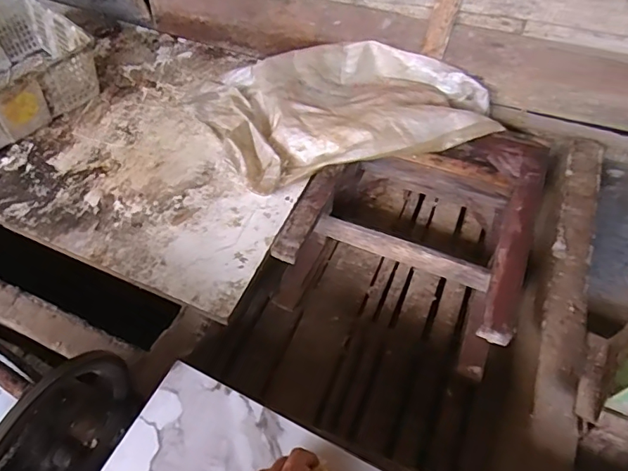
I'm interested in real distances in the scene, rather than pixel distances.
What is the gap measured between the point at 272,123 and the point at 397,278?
18.91 inches

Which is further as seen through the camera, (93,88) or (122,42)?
(122,42)

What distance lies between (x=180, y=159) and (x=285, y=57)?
386mm

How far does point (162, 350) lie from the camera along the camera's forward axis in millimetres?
916

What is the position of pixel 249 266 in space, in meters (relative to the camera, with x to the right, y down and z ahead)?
(-0.135, 0.065, 1.015)

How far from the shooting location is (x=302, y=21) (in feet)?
4.45

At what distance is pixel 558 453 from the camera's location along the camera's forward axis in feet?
2.74

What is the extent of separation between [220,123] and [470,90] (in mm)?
643

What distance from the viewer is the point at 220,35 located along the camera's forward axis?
148.3 centimetres

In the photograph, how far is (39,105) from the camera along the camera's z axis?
3.889 ft

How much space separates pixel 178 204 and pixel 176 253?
0.445ft

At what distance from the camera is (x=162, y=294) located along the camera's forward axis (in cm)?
96.4

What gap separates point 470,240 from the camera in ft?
4.18

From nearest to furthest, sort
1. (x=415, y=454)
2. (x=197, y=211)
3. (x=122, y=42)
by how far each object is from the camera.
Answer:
(x=415, y=454) → (x=197, y=211) → (x=122, y=42)

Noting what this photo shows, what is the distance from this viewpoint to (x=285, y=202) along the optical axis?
1.12 metres

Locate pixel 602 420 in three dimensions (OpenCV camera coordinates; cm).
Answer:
(46.1, 29.7, 83.6)

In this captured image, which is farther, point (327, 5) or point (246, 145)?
point (327, 5)

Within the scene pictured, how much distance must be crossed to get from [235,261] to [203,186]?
229 mm

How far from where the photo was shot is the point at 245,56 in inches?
56.44

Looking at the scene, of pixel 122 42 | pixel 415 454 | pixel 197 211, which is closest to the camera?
pixel 415 454

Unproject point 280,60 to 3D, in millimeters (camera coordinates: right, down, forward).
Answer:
(-89, -452, 1274)

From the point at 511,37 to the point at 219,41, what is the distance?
81.4cm

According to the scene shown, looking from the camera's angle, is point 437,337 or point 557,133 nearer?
point 437,337
